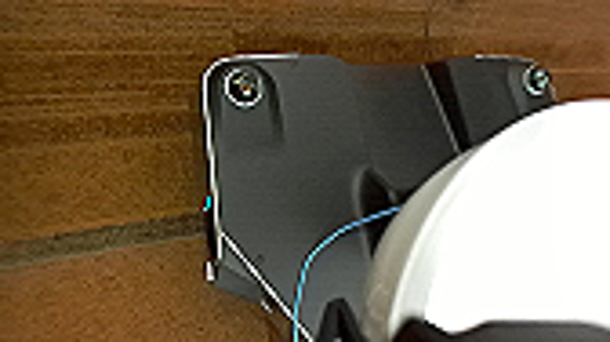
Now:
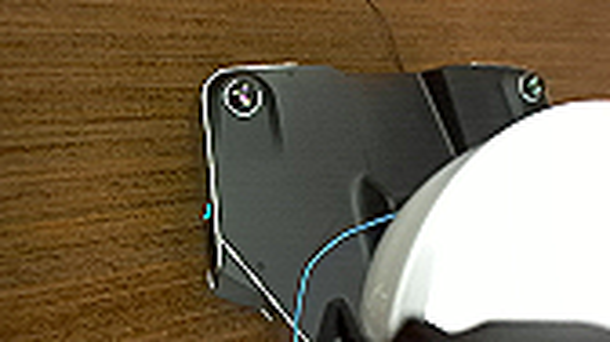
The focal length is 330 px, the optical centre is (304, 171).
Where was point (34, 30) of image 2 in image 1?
out of view
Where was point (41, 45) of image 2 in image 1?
out of view
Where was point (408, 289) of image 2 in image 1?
on the gripper
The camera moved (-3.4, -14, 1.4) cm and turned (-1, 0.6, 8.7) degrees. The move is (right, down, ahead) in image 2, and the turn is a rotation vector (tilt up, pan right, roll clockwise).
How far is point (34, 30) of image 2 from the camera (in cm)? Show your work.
Same point in image 1: out of view, so can't triangulate
Depth ~ 67.6 cm
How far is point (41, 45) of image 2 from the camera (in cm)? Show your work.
Same point in image 1: out of view, so can't triangulate
Depth ~ 67.1 cm
